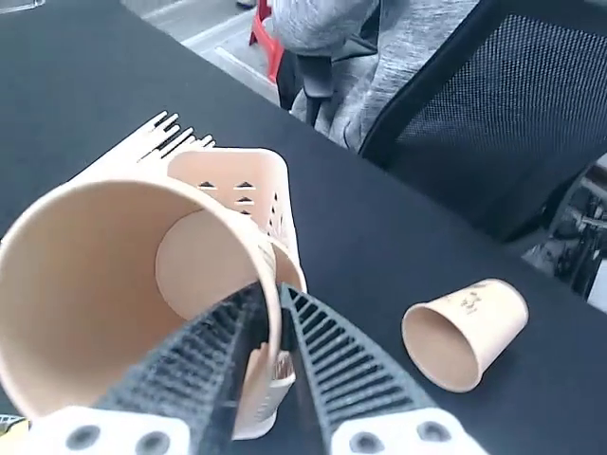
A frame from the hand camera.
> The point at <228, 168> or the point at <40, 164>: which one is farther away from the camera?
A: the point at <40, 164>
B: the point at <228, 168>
A
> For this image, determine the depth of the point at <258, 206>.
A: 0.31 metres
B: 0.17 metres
A
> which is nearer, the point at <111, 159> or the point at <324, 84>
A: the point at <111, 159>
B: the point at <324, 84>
A
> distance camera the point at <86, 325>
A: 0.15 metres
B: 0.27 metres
A
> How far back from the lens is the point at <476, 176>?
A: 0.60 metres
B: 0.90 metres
A
